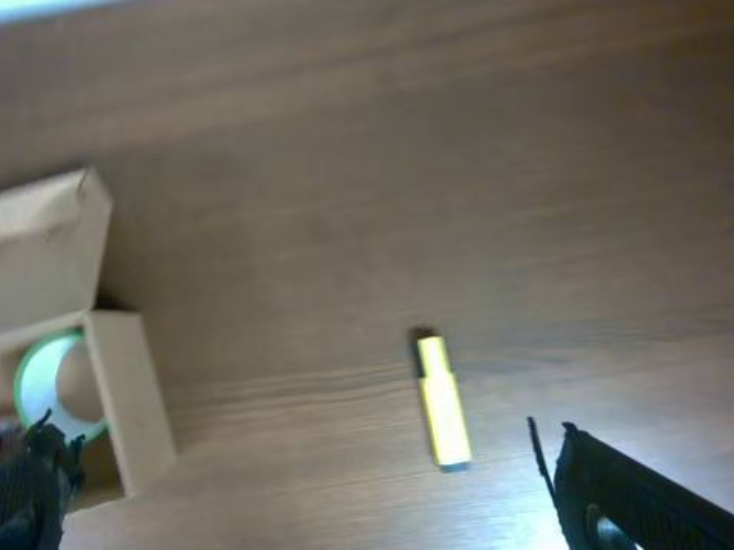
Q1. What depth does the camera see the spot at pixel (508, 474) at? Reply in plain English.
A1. The estimated depth of the spot at pixel (508, 474) from the camera is 44.6 centimeters.

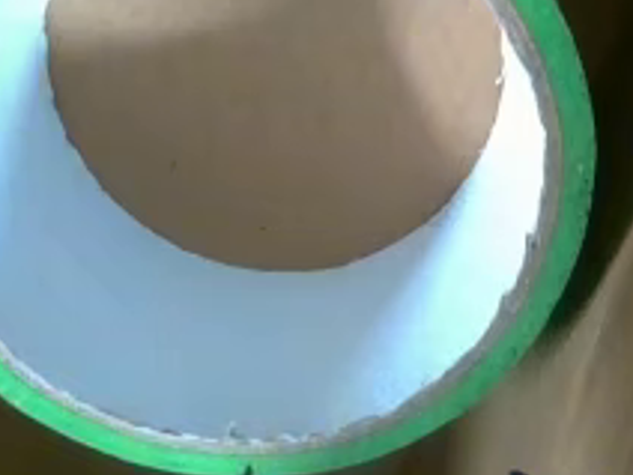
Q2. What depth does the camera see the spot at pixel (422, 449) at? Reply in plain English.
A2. The estimated depth of the spot at pixel (422, 449) from the camera is 19.2 centimeters.

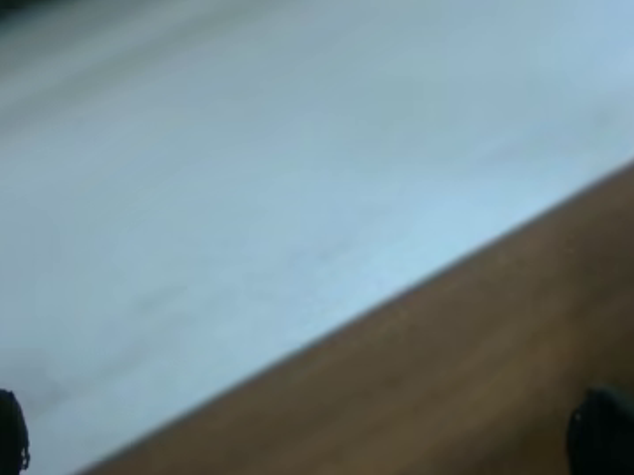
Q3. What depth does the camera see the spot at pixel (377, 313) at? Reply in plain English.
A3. The estimated depth of the spot at pixel (377, 313) from the camera is 59.5 centimeters.

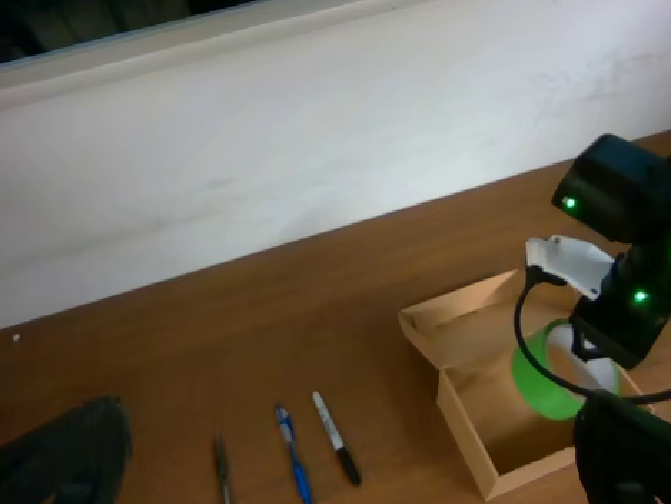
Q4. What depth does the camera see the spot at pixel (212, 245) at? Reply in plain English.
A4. The estimated depth of the spot at pixel (212, 245) from the camera is 80.3 centimeters.

